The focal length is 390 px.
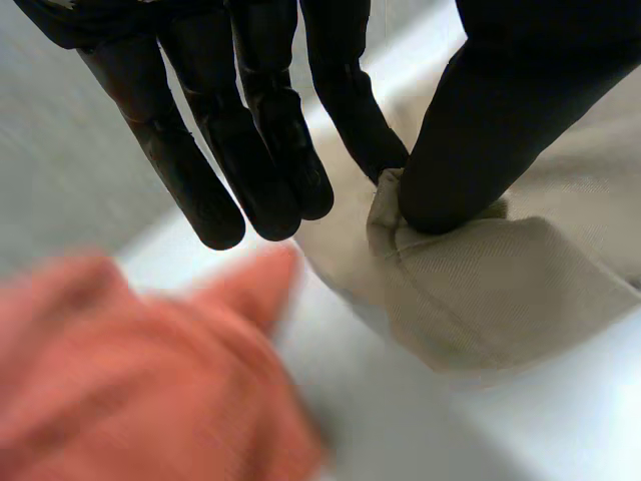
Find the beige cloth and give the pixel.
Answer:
[481,291]

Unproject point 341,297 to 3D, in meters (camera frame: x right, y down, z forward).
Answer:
(0.014, 0.039, 0.292)

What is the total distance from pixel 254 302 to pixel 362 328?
8.1cm

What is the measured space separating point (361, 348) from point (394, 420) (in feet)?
0.164

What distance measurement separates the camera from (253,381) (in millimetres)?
242

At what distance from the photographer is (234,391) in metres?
0.229

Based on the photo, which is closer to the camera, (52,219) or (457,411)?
(457,411)

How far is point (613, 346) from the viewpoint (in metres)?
0.201

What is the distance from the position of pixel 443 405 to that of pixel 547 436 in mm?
49

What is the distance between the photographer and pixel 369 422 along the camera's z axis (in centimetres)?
21.8

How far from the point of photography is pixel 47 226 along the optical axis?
1.922 ft

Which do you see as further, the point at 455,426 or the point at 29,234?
the point at 29,234

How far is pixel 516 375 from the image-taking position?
0.687 ft

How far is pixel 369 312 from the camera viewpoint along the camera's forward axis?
0.270m

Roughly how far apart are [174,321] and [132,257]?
1.296 ft

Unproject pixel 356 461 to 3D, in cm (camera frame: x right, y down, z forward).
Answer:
(1.8, 11.5, 20.7)

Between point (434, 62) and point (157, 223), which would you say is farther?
point (157, 223)

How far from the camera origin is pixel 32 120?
532 mm
